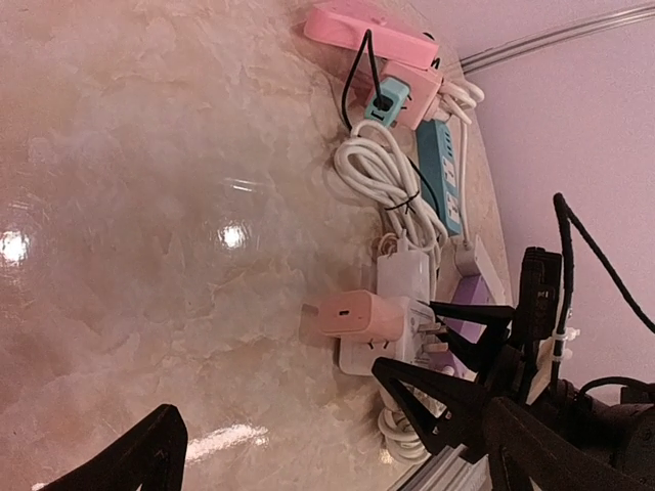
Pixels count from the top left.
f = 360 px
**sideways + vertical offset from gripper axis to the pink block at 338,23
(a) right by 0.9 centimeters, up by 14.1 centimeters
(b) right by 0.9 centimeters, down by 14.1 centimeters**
(a)

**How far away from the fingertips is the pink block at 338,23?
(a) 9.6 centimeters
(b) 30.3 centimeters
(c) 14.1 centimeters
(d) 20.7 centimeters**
(b)

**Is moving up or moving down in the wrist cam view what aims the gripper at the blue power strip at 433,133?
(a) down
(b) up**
(b)

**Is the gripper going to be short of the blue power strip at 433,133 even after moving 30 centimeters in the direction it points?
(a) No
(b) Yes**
(b)

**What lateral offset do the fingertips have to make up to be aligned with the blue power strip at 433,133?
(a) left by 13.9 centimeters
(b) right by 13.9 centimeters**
(b)

